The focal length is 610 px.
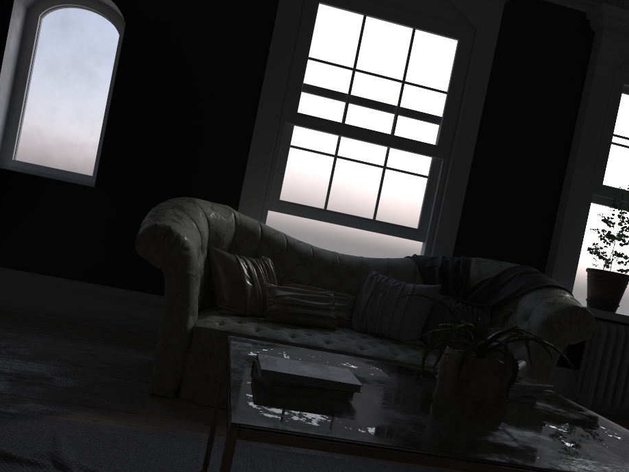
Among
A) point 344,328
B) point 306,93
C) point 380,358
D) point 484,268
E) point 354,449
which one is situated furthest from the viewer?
point 306,93

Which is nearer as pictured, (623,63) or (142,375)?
(142,375)

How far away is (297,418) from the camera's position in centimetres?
150

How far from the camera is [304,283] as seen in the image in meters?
4.35

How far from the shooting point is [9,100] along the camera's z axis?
4983 mm

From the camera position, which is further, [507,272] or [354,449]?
[507,272]

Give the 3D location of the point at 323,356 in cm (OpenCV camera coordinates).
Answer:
(4, 48, 238)

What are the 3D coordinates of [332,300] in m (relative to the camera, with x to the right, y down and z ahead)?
(0.13, 0.43, 4.08)

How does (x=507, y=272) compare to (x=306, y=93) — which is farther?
(x=306, y=93)

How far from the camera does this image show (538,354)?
11.9 feet

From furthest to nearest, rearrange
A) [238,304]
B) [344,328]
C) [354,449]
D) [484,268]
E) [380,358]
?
[484,268], [344,328], [238,304], [380,358], [354,449]

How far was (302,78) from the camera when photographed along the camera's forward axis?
194 inches

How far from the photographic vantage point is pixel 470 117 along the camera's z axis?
16.8 ft

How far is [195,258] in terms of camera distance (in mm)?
3413

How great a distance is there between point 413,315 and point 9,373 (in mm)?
2456

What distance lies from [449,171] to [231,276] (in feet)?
7.31

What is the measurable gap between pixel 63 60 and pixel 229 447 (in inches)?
181

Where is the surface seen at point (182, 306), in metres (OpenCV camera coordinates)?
(-0.72, 0.39, 3.31)

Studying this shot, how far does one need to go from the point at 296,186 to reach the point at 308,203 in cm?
17

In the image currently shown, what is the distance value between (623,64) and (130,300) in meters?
4.70

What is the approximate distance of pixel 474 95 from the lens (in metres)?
5.12

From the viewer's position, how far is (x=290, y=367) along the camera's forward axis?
182cm

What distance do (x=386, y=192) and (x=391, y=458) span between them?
3848 millimetres
